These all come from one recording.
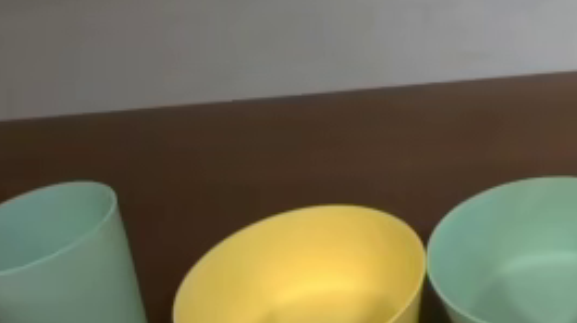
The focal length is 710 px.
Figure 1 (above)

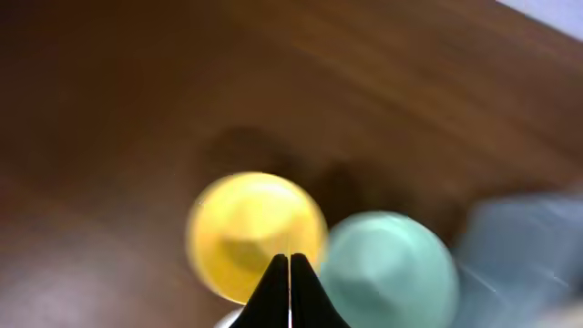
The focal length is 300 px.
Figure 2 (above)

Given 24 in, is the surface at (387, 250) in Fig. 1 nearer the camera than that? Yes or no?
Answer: yes
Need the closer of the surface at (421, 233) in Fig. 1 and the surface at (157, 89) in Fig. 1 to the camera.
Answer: In the comparison between the surface at (421, 233) in Fig. 1 and the surface at (157, 89) in Fig. 1, the closer to the camera is the surface at (421, 233) in Fig. 1.
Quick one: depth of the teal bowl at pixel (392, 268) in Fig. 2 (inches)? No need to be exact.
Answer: The depth of the teal bowl at pixel (392, 268) in Fig. 2 is 12 in.
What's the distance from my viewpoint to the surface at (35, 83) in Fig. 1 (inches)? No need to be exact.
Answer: From where the picture was taken, the surface at (35, 83) in Fig. 1 is about 29 in away.
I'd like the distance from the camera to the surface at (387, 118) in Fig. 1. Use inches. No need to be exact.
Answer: Along the camera's viewing axis, the surface at (387, 118) in Fig. 1 is 23 in out.
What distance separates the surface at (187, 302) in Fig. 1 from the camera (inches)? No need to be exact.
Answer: The camera's distance to the surface at (187, 302) in Fig. 1 comes out to 14 in.
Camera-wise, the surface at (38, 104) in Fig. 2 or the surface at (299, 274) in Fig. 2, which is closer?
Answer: In the comparison between the surface at (38, 104) in Fig. 2 and the surface at (299, 274) in Fig. 2, the closer to the camera is the surface at (299, 274) in Fig. 2.
